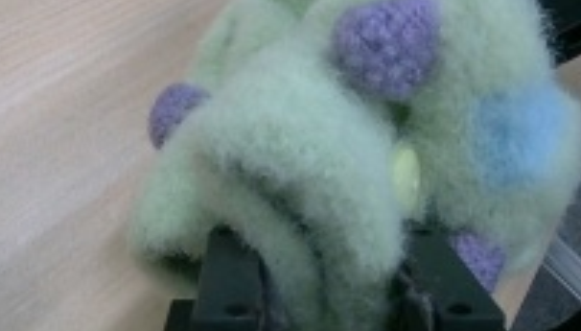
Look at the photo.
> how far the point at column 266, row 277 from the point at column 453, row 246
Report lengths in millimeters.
~31 mm
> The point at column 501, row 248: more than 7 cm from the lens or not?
Yes.
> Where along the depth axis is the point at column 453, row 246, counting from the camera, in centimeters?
Approximately 9.8 cm.
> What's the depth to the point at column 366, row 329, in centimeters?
Looks like 8.9 cm.
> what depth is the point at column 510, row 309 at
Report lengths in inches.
That's 7.6 in.
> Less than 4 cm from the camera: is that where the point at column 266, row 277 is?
No.
